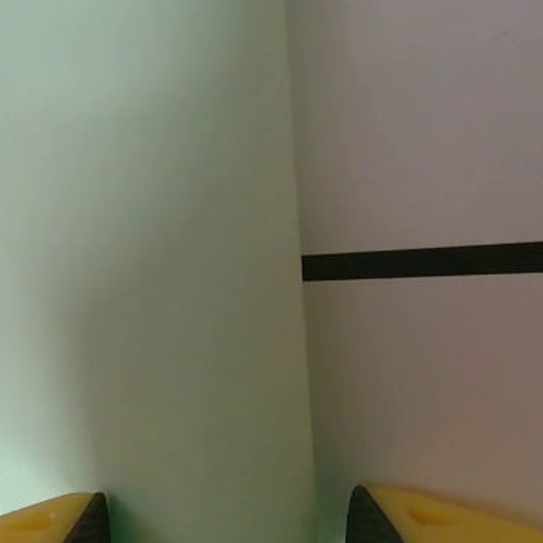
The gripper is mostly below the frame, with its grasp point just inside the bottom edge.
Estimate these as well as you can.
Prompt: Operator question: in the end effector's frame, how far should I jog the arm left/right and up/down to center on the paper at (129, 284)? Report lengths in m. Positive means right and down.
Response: -0.017, -0.031

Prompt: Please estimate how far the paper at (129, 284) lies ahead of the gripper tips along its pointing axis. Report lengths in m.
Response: 0.023

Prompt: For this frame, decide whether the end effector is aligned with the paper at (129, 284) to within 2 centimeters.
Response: No.

